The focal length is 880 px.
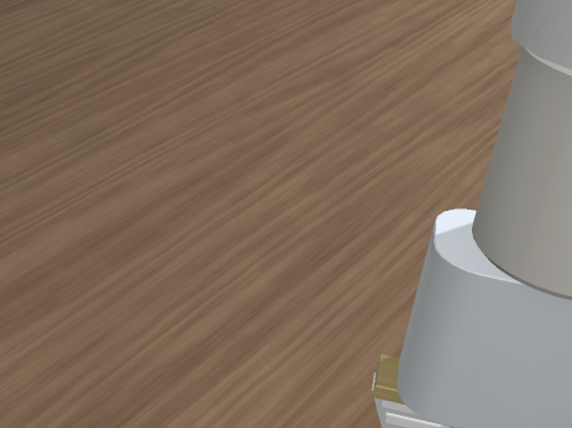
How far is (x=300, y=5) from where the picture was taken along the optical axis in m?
1.272

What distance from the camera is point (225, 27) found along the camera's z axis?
1.204 metres

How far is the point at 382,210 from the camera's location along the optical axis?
0.822 meters

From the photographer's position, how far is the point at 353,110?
99.3cm

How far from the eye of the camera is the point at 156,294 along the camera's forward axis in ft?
2.372

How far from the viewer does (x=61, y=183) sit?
0.869 m

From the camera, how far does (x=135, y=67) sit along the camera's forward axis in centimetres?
109.8

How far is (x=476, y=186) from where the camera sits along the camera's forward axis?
2.805 feet
